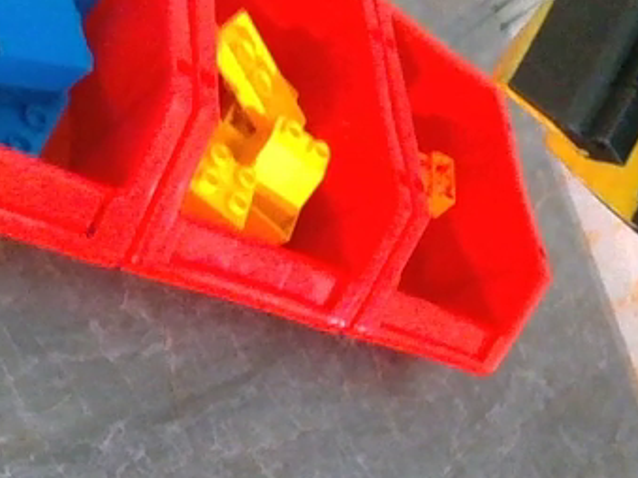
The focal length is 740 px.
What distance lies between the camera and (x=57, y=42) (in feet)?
0.858

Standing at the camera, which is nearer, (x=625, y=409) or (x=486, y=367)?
(x=486, y=367)

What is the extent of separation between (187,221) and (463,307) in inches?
8.42

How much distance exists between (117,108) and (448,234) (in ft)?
0.794

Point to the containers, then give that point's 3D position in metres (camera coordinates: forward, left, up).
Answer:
(153,232), at (0.272, 0.061, 0.002)

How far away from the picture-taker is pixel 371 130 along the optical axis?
0.368m

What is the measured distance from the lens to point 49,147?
30.5cm

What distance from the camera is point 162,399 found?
29.6 centimetres

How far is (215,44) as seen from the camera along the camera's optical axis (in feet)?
0.951

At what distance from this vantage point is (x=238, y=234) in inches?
11.89

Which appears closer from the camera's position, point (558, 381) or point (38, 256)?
point (38, 256)

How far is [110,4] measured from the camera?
0.326m

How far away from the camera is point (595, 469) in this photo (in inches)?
21.10

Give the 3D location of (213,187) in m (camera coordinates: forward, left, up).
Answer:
(0.307, 0.044, 0.021)

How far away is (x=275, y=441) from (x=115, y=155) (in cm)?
14.5

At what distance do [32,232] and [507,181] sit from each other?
29.1 cm

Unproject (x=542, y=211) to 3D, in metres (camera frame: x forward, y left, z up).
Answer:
(0.664, -0.194, 0.022)

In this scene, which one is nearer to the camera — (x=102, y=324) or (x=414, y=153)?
(x=102, y=324)
